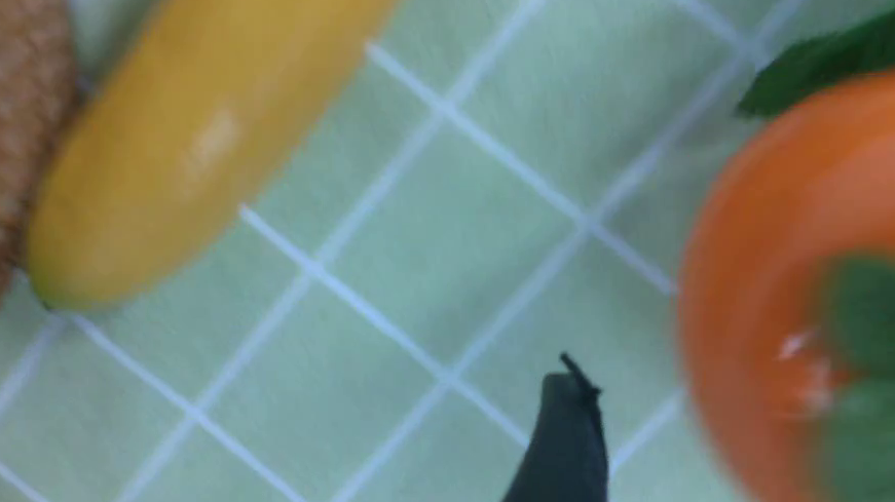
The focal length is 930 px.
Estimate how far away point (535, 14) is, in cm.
18.3
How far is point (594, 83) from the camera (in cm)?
18.3
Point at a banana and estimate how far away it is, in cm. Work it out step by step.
Pixel: (245, 53)
Edges: (154, 8), (324, 107)
Span in the image = √((324 − 154)² + (107 − 8)²) = 197 px
Real span ≈ 3.4 cm
Depth = focal length × real span / span in the image = 930 × 3.4 / 197 = 16.1 cm
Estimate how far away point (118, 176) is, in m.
0.168
